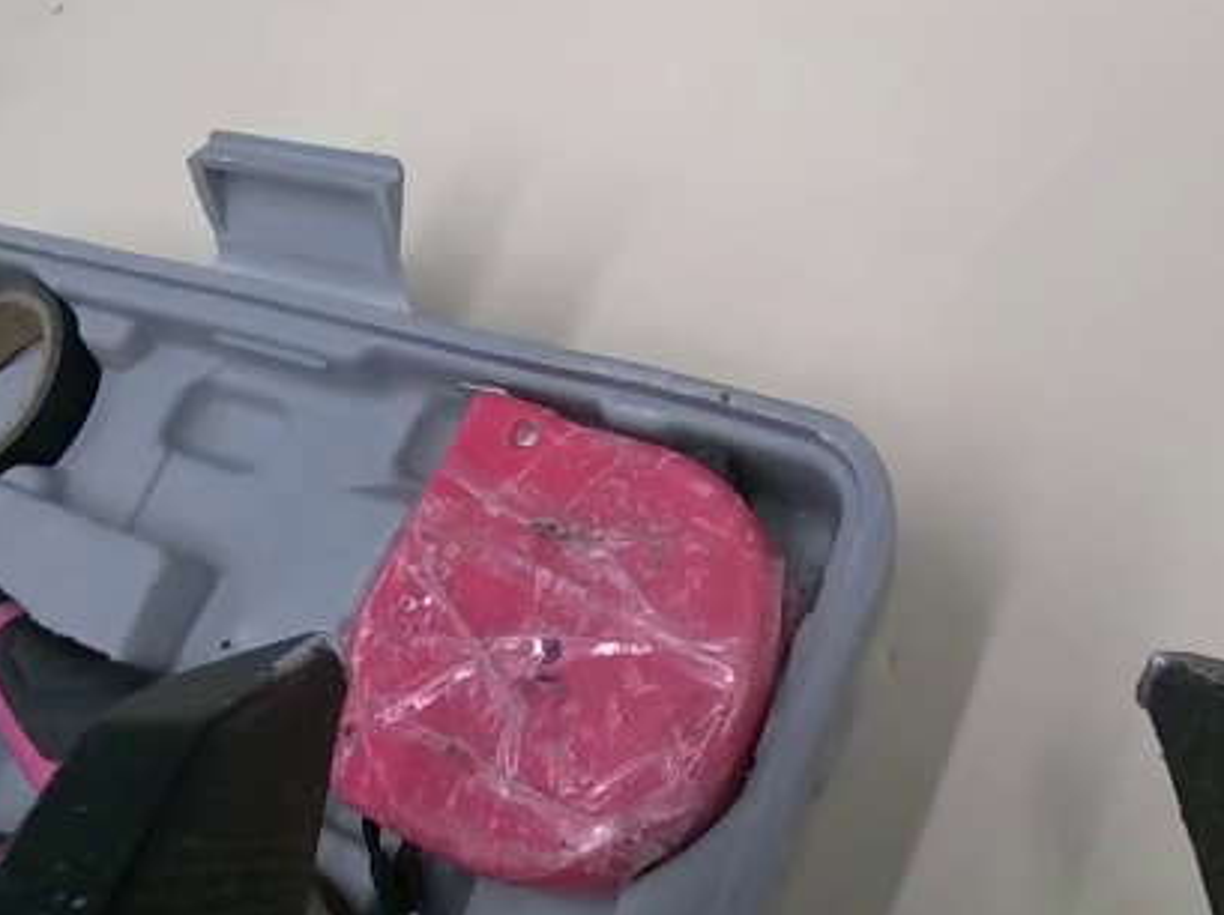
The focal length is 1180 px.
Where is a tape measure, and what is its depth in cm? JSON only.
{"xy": [576, 674], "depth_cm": 14.1}
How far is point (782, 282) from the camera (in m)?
0.170
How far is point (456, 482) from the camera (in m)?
0.155
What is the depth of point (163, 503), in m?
0.188
